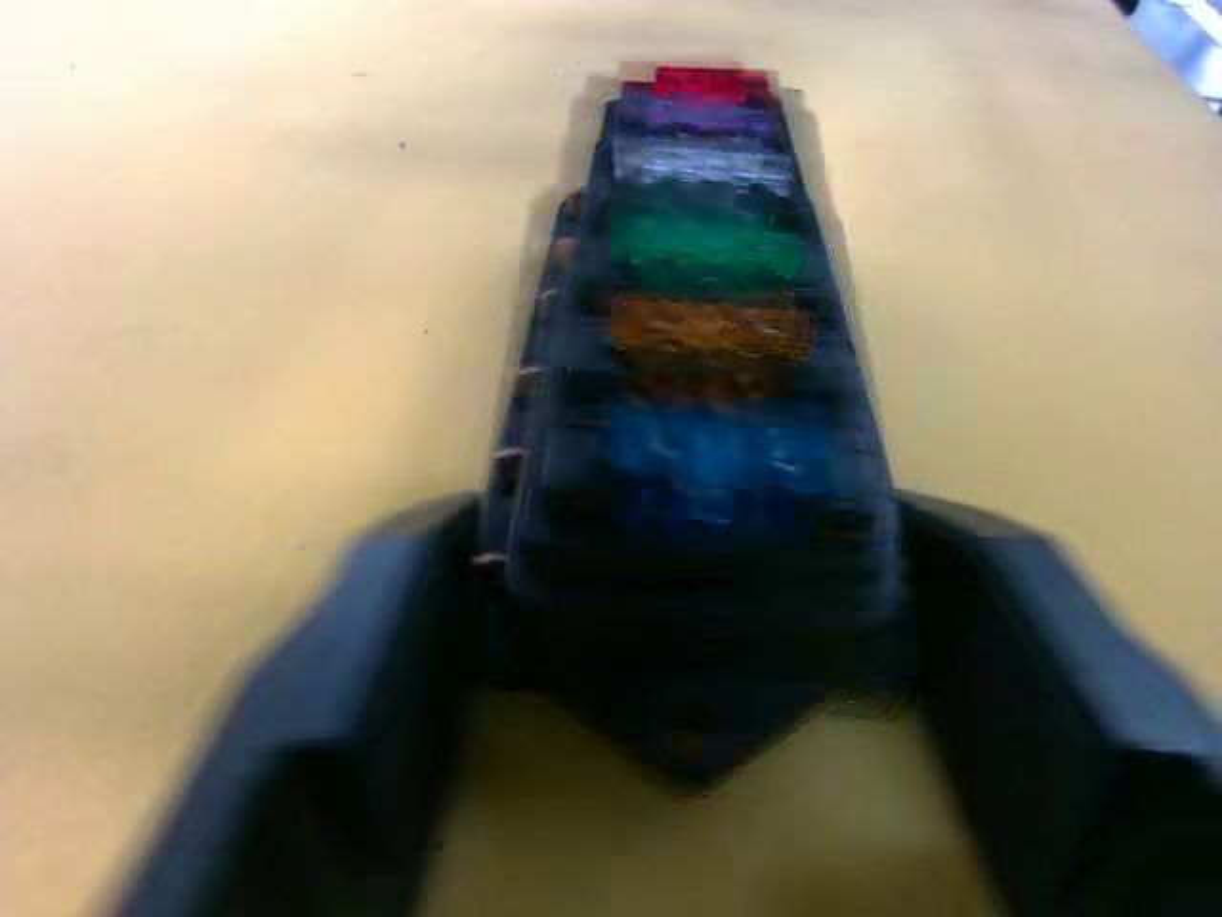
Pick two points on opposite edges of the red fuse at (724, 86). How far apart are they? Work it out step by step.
Actual size ≈ 2.1 cm
Edges: (653, 83), (768, 88)
Size in pixels = √((768 − 653)² + (88 − 83)²) = 115 px
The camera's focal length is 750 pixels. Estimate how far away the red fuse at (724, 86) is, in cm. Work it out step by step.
Distance from the camera = focal length × actual size / size in pixels = 750 × 2.1 / 115 = 13.7 cm
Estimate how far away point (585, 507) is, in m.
0.073
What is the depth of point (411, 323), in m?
0.131
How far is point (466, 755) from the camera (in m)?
0.082
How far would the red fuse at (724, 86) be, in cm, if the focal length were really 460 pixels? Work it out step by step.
Distance from the camera = focal length × actual size / size in pixels = 460 × 2.1 / 115 = 8.4 cm
